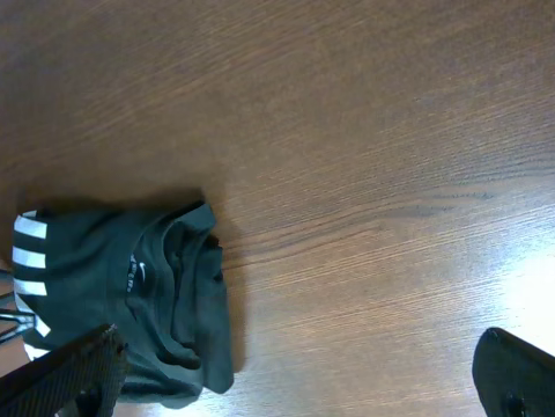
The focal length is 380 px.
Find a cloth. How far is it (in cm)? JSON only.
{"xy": [119, 268], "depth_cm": 36.3}
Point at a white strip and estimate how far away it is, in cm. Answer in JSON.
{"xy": [31, 227], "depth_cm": 36.8}
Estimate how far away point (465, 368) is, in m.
0.356
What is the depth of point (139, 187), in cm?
37.8
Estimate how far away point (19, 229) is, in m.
0.369
